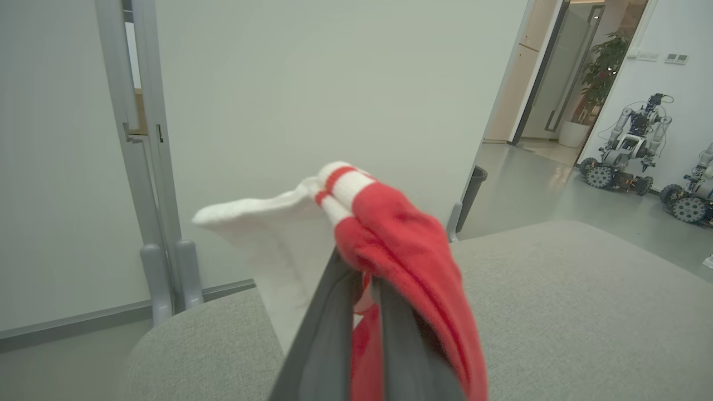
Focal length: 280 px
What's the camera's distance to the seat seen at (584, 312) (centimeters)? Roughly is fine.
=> 42 cm
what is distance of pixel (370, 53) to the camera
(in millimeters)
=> 648 mm
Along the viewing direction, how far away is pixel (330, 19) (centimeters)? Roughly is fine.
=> 57 cm
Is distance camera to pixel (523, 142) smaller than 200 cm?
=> no
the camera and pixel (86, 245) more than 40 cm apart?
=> yes
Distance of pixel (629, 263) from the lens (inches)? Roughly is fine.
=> 24 in
